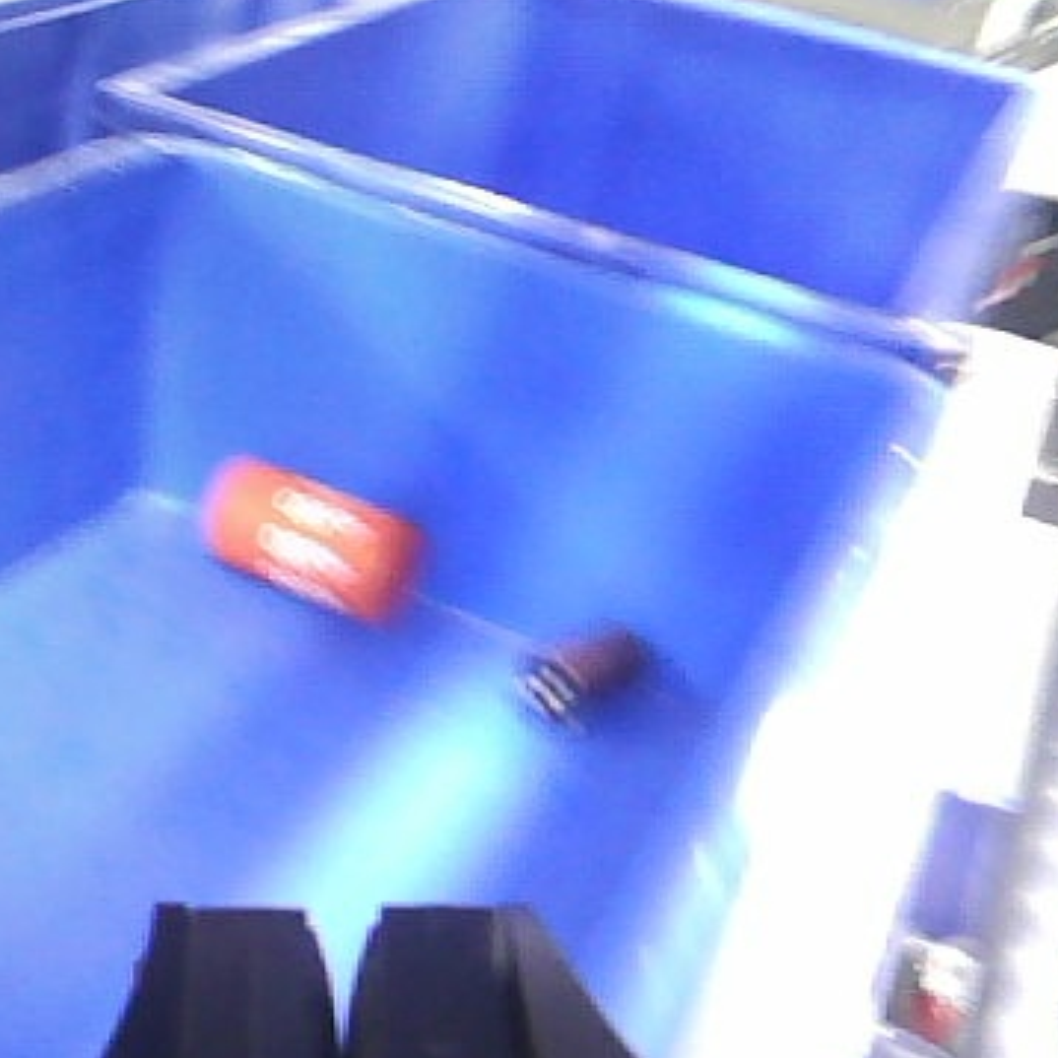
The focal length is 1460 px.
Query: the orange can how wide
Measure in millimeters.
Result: It's about 45mm across.
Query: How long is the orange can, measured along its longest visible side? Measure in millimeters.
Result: Maybe 94mm.
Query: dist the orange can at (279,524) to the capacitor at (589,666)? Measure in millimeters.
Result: Roughly 139mm.
